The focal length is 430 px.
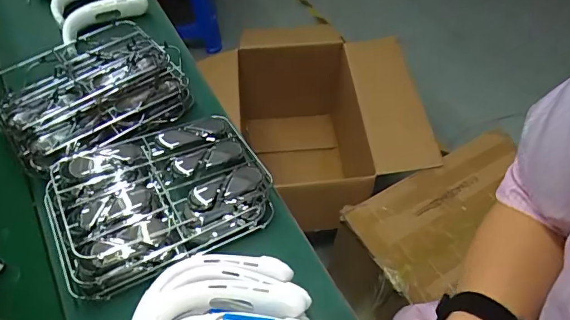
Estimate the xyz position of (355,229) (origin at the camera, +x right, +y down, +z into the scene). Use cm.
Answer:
(19.4, 19.1, 116.2)

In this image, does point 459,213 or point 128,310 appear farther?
point 459,213

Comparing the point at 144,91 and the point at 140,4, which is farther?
the point at 140,4

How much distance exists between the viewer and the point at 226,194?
726 millimetres

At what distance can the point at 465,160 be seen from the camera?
1292 mm

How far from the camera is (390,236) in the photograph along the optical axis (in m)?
1.169

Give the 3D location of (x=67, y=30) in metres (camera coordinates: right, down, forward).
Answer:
(-0.515, -0.306, 1.024)

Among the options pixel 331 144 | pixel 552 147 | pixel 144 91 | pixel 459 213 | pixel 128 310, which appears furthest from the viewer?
pixel 331 144

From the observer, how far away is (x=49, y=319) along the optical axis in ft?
2.479

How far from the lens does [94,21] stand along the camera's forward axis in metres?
1.095

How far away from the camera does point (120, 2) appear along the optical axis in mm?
1079

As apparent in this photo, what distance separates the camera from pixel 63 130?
81.5 cm

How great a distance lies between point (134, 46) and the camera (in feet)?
3.246

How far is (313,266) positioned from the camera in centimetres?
73.9

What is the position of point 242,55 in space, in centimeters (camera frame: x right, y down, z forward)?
(-16.7, -41.5, 170.0)

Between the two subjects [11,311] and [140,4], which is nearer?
[11,311]

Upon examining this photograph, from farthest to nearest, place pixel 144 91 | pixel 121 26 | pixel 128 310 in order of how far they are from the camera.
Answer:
pixel 121 26 → pixel 144 91 → pixel 128 310

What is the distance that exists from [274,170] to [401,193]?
878mm

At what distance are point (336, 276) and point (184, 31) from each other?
1.566 meters

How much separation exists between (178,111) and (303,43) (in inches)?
42.03

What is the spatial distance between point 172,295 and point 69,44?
683 mm

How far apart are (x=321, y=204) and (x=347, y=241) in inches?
6.36

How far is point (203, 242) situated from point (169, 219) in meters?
0.071
